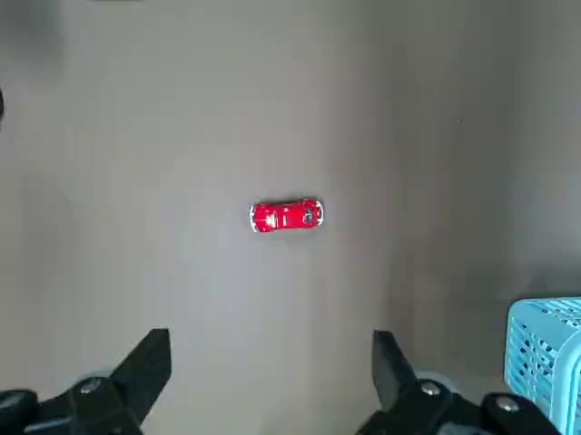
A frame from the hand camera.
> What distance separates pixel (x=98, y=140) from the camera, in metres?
The depth is 0.568 m.
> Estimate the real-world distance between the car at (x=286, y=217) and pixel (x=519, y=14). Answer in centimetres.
Straight line: 46.8 cm.
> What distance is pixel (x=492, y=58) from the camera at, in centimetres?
Roughly 54.0 cm from the viewpoint.
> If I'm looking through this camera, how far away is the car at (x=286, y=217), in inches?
I'd estimate 21.8 in.
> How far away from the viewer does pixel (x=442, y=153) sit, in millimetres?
Pixel (x=442, y=153) sits about 566 mm away.
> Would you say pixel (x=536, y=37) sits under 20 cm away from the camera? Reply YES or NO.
NO.
